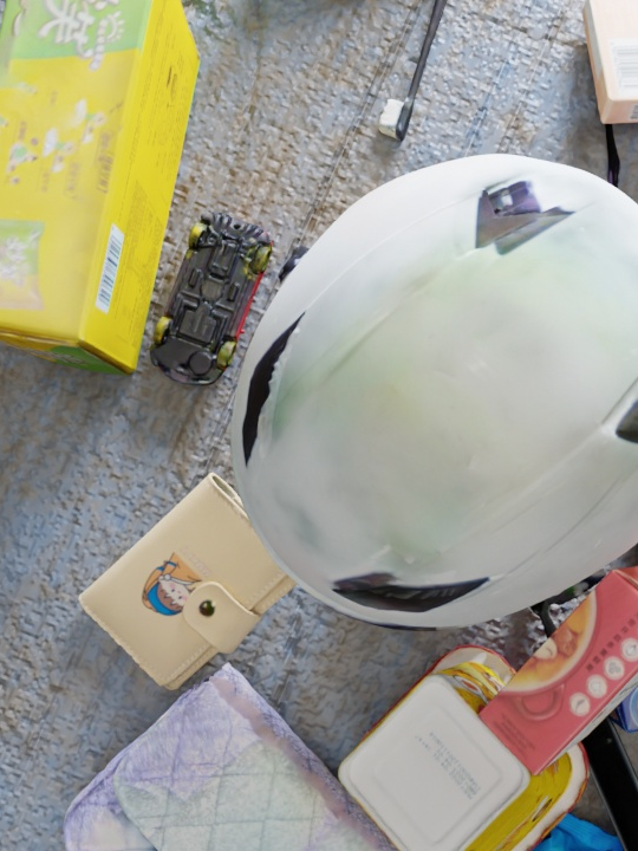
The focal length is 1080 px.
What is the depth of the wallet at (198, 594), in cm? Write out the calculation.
Endpoints: (101, 628), (240, 498)
True size ≈ 11.3 cm
Size in pixels = √((240 - 101)² + (628 - 498)²) = 190 px
Depth = focal length × true size / size in pixels = 1080 × 11.3 / 190 = 64.2 cm
